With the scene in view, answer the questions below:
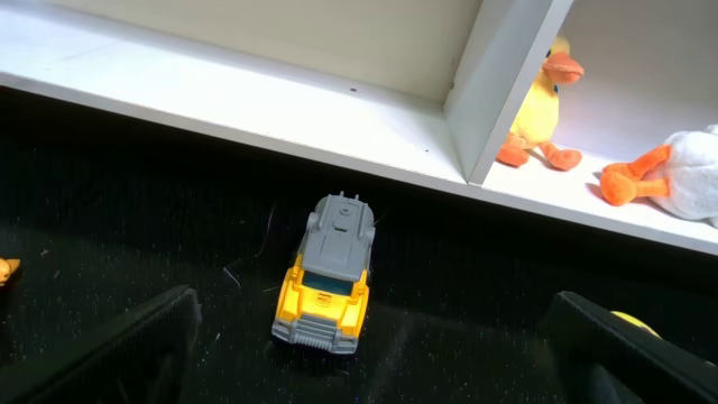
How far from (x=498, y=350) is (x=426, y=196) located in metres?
0.203

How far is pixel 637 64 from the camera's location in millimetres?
371

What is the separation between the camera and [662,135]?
15.97 inches

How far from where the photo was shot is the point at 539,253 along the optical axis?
1.309 feet

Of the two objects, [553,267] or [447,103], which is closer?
[553,267]

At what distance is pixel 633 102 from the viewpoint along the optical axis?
391 millimetres

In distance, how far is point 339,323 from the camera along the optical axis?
0.223m

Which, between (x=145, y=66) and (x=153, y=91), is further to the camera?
(x=145, y=66)

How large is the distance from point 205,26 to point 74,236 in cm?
28.6

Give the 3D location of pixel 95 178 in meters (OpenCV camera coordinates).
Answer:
(-0.242, -0.023, 0.342)

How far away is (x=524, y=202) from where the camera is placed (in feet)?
0.938

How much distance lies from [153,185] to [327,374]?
0.248 metres

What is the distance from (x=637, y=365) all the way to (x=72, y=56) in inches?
17.08

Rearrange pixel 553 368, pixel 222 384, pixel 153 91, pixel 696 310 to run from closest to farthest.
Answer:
pixel 222 384
pixel 553 368
pixel 153 91
pixel 696 310

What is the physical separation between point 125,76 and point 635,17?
1.575ft

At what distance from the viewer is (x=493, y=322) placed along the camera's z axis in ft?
0.996

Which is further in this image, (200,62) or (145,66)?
(200,62)

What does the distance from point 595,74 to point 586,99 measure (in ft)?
0.085

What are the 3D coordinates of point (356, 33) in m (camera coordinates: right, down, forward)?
(0.006, -0.199, 0.426)

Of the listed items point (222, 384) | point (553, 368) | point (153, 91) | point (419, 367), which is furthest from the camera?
point (153, 91)

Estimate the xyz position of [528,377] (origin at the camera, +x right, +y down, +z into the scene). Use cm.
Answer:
(13.2, 13.0, 26.8)

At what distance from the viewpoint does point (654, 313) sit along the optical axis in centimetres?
35.8

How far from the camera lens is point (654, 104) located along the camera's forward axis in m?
0.391
